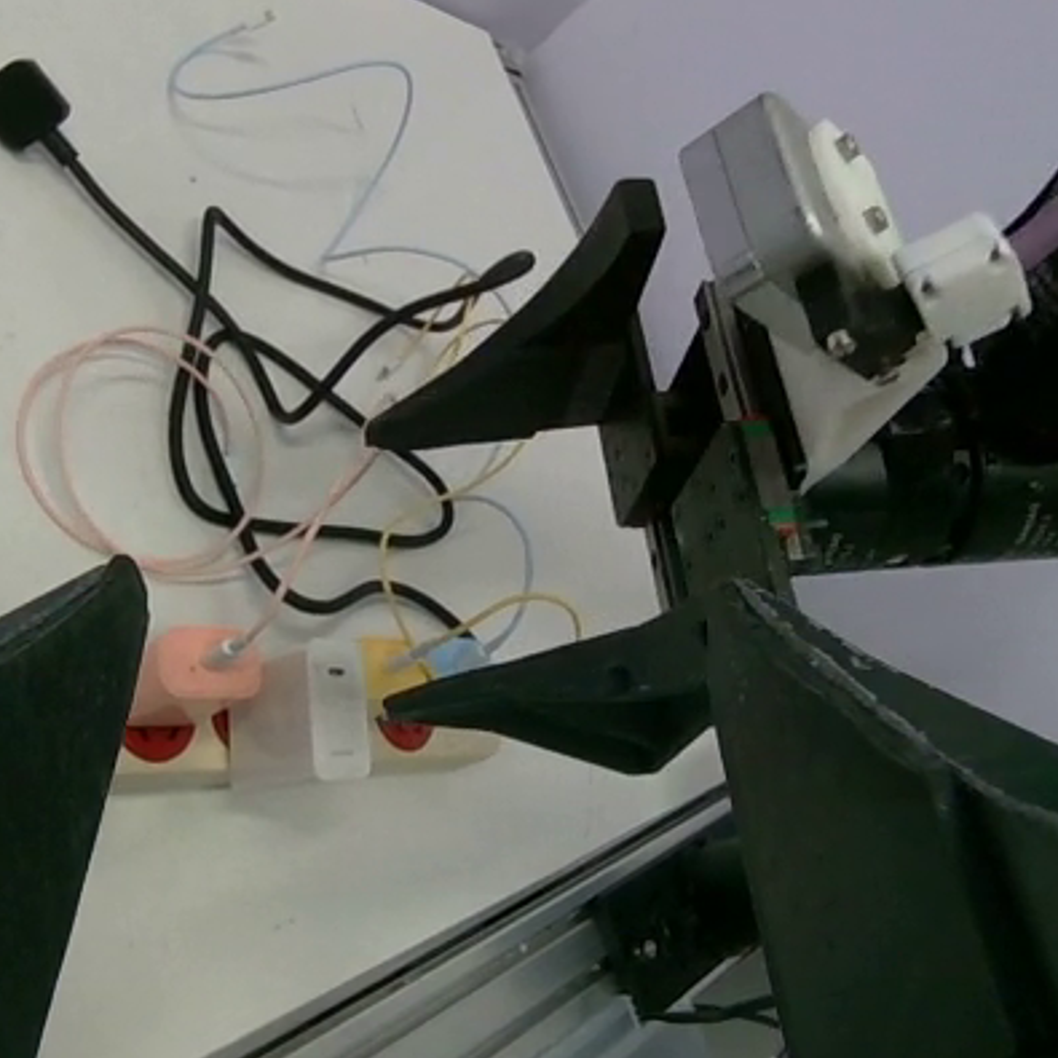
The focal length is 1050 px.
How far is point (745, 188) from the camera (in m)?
0.21
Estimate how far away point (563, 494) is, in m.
0.75
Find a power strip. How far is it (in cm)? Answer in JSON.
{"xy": [162, 756], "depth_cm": 41.5}
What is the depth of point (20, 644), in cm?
11.0
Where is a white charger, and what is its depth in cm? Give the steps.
Pixel: (298, 732)
Endpoints: (292, 653), (302, 782)
Apparent size = sqrt((302 - 292)^2 + (782 - 653)^2) = 129 px
Real size: about 4.9 cm
Distance from the camera = focal length * real size / apparent size = 1050 * 4.9 / 129 = 39.9 cm
